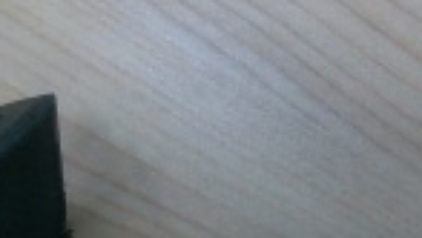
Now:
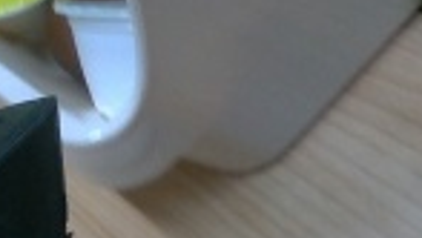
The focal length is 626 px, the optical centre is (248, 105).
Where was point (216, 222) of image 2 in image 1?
out of view
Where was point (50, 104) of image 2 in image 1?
on the gripper
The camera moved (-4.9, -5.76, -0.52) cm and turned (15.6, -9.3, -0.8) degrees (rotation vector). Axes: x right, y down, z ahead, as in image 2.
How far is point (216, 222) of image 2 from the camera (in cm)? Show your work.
Same point in image 1: out of view, so can't triangulate
Depth ≈ 17.7 cm
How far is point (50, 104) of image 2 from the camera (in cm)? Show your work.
Same point in image 1: it moves with the camera, so can't triangulate
Depth ≈ 8.4 cm
